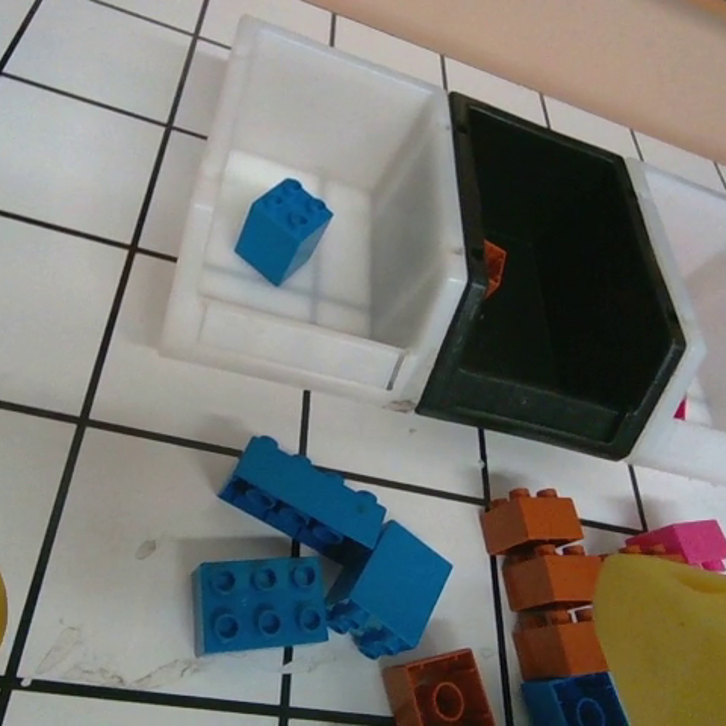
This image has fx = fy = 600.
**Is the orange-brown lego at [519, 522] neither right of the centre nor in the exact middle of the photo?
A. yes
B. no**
B

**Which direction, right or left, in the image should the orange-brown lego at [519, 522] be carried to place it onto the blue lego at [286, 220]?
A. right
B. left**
B

